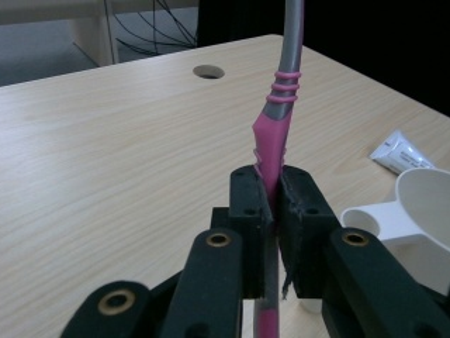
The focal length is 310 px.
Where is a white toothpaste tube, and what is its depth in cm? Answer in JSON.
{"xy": [397, 154], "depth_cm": 34.9}
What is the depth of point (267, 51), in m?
0.58
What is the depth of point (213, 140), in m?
0.36
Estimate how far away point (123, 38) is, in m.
1.90
